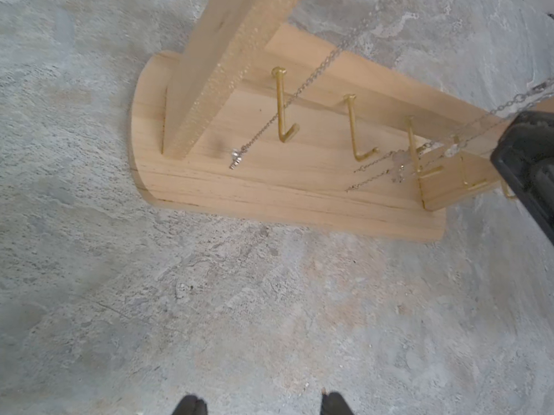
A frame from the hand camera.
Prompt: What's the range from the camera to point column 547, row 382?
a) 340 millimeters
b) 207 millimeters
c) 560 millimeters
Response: a

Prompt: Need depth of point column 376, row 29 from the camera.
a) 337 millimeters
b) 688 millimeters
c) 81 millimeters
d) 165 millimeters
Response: a

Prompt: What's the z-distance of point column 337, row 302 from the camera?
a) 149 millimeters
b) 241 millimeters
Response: b

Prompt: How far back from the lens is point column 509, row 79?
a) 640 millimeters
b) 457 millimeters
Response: b

